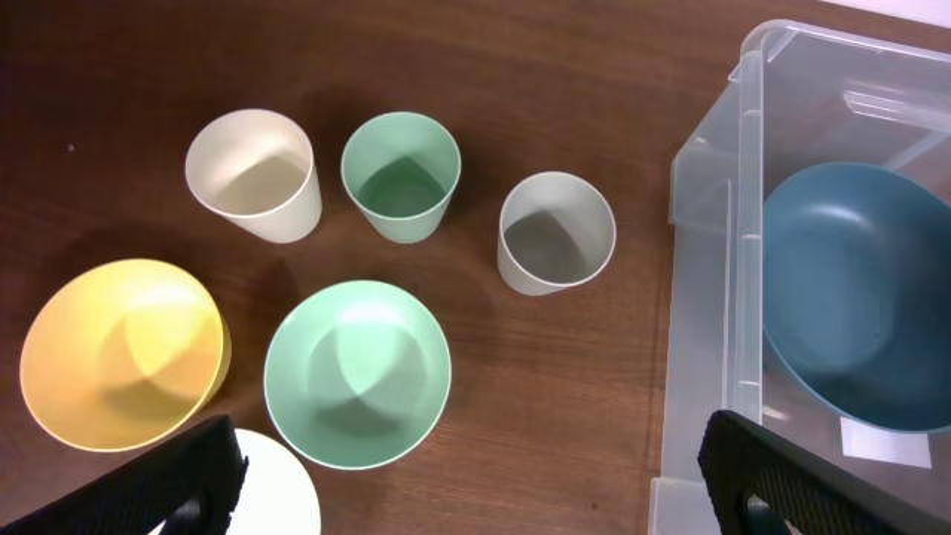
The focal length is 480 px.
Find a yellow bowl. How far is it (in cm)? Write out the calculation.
Position in the image: (121, 352)
Endpoints: (64, 287), (178, 424)
Size in pixels = sqrt((178 - 64)^2 + (424 - 287)^2) = 178 px
Actual size: about 11.7 cm
Depth = focal length * actual size / size in pixels = 480 * 11.7 / 178 = 31.6 cm
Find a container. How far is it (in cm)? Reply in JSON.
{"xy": [699, 297], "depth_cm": 34.0}
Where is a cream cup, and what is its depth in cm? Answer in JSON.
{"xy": [254, 170], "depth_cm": 35.9}
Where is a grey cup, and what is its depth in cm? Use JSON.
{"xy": [554, 231], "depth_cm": 38.4}
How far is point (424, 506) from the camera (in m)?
0.339
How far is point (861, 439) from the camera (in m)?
0.373
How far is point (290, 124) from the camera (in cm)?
31.4
